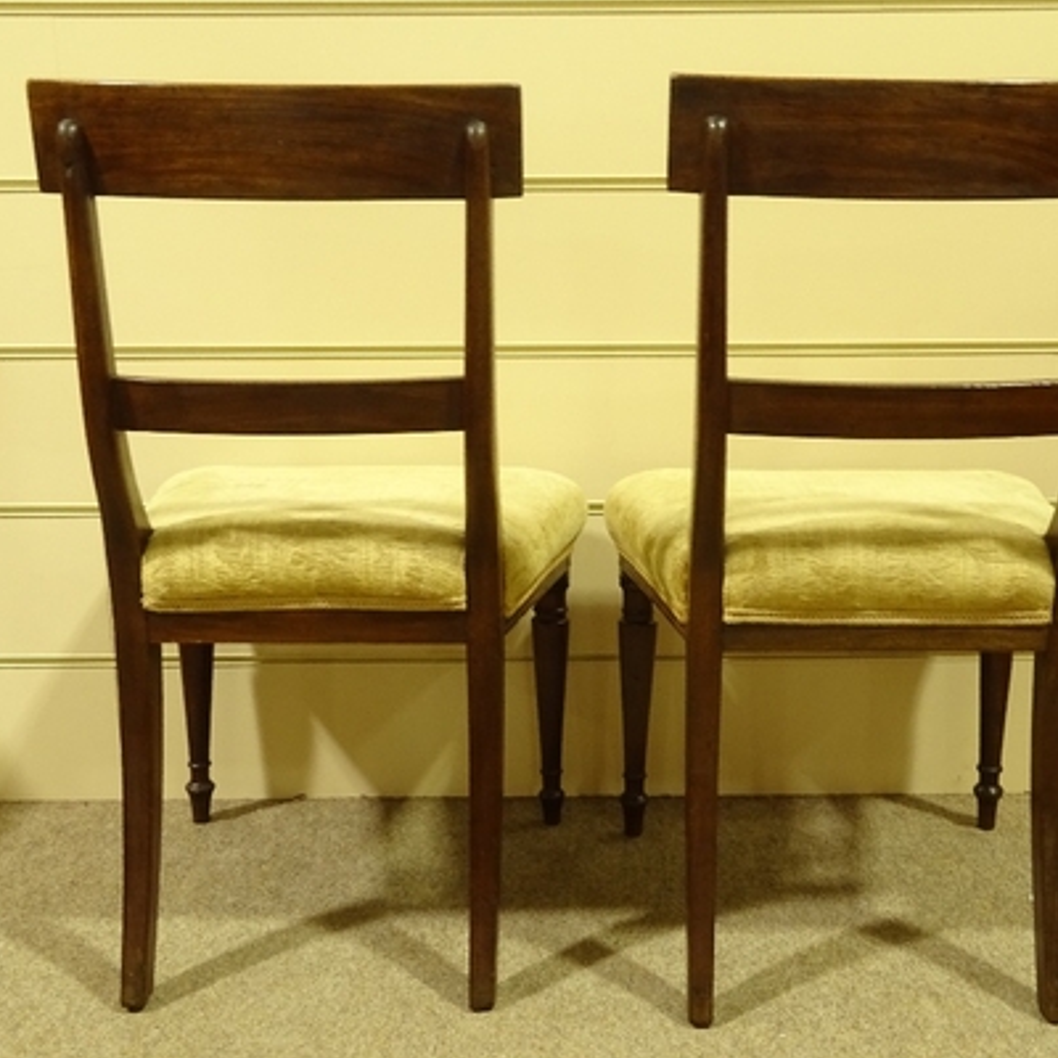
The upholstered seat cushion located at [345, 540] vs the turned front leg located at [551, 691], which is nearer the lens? upholstered seat cushion
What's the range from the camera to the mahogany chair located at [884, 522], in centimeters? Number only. 193.6
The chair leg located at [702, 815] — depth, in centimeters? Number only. 198.5
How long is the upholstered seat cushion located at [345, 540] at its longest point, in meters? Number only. 0.410
